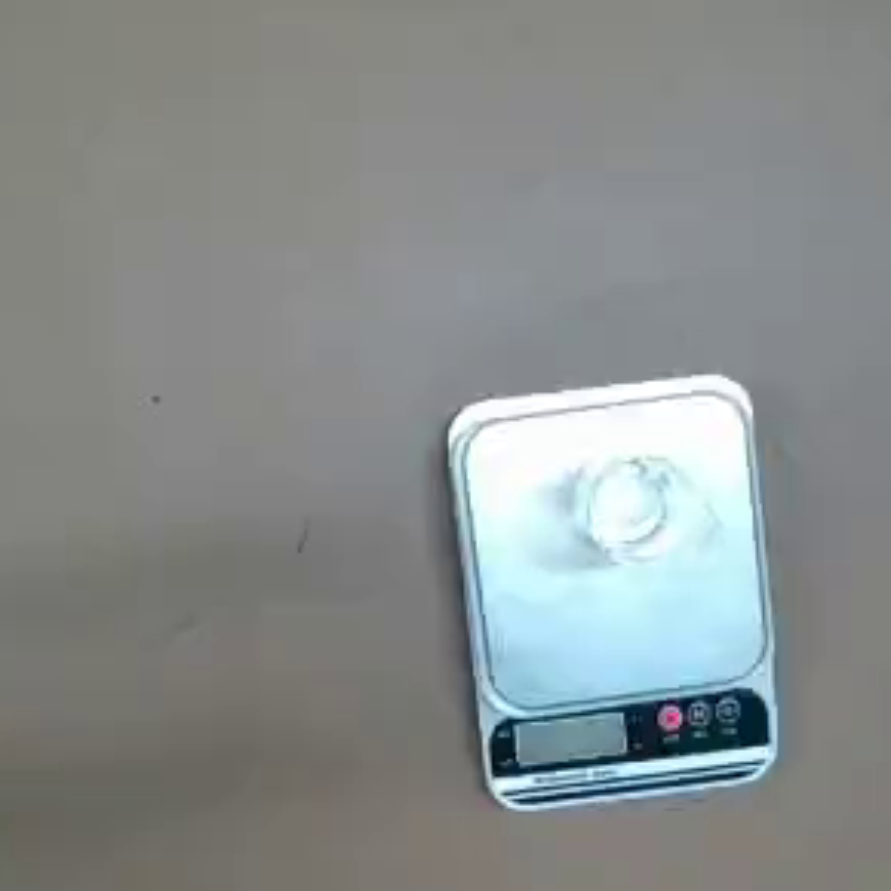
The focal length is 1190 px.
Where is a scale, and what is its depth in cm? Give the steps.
Position in the image: (609, 511)
Edges: (594, 388), (641, 794)
Apparent size = sqrt((641 - 594)^2 + (794 - 388)^2) = 409 px
Physical size: about 20.3 cm
Distance = focal length * physical size / apparent size = 1190 * 20.3 / 409 = 59.1 cm
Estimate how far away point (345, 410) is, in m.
0.585
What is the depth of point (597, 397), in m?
0.561
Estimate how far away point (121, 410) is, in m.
0.582
